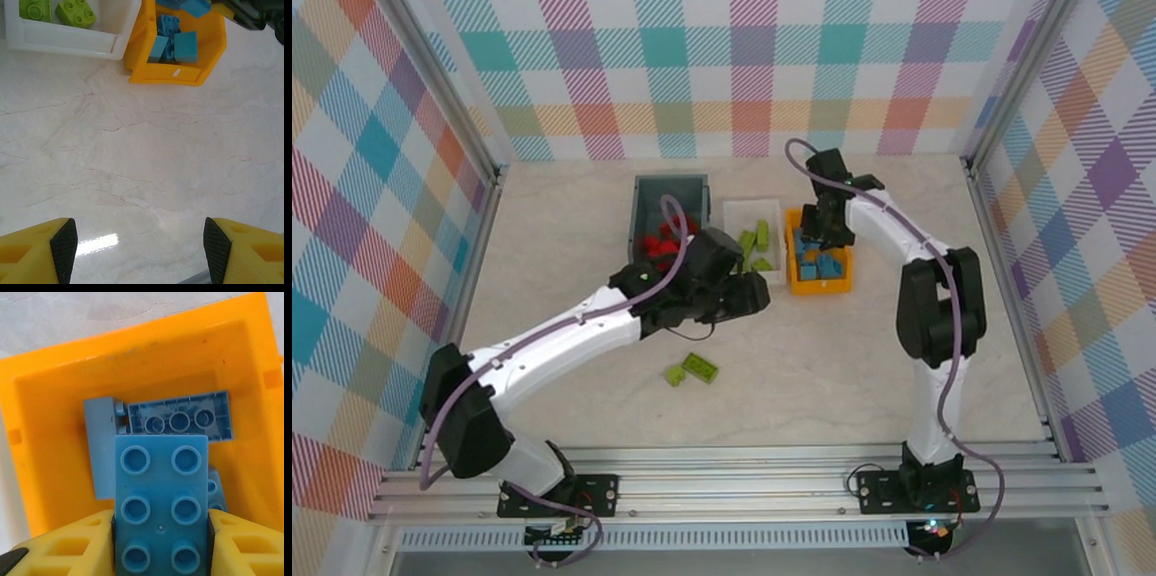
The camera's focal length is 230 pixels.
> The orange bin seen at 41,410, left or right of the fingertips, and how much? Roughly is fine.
6 cm left
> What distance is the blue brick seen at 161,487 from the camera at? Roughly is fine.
About 8 cm
